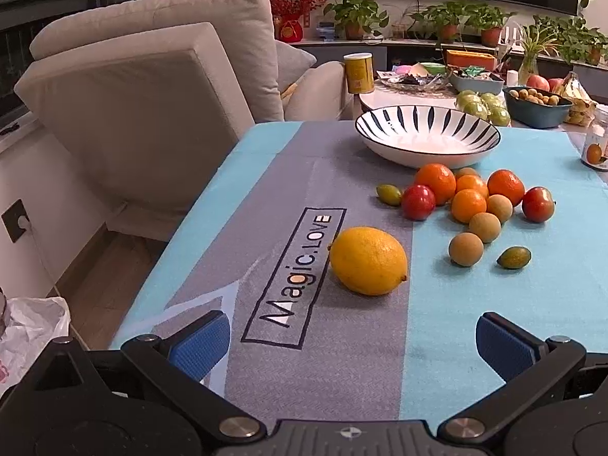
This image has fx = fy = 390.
- Suppose this photo were printed on window glass so it reads correctly from indoors. Seen from indoors, is the small green fruit at [514, 258] to the right or left of the yellow lemon?
- right
- Which direction, right or left, should a viewer glance to move from the yellow lemon over to the small green fruit at [514, 258] in this picture?
- right
- Would the blue-striped white bowl at [428, 134] sit on the right once the photo is rotated through 180 degrees?
- no
